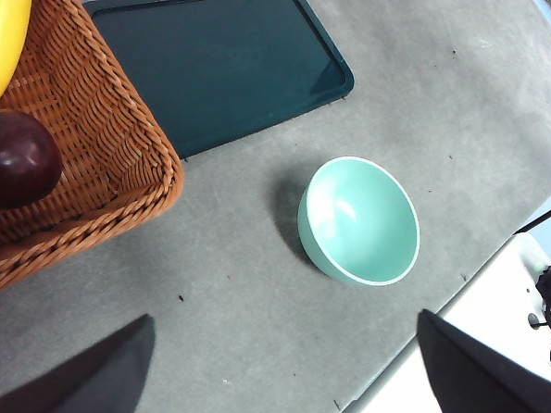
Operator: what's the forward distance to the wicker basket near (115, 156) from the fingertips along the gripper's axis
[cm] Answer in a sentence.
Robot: The gripper's remaining advance to be level with the wicker basket near (115, 156) is 20.9 centimetres.
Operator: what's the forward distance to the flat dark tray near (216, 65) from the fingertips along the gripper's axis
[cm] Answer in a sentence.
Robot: The gripper's remaining advance to be level with the flat dark tray near (216, 65) is 34.2 centimetres.
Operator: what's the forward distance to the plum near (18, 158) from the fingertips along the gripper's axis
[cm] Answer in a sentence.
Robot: The gripper's remaining advance to be level with the plum near (18, 158) is 13.6 centimetres.
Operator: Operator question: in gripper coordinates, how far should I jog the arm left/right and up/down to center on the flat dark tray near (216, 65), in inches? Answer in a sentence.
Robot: The sideways and vertical offset from the gripper's axis to the flat dark tray near (216, 65) is 2.8 inches to the left and 2.8 inches up.
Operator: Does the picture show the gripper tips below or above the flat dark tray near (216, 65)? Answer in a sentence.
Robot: The gripper tips appear below the flat dark tray near (216, 65) in the picture.
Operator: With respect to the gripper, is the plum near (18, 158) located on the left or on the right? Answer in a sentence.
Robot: To center on the plum near (18, 158), the arm must translate left.
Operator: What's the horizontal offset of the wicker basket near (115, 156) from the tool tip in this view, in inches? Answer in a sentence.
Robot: With respect to the gripper tips, the lateral displacement of the wicker basket near (115, 156) is 5.1 inches to the left.
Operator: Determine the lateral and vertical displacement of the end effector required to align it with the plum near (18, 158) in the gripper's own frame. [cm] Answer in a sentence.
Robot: To center the plum near (18, 158) on the tool axis, the gripper moves 15.6 centimetres to the left and 2.0 centimetres up.
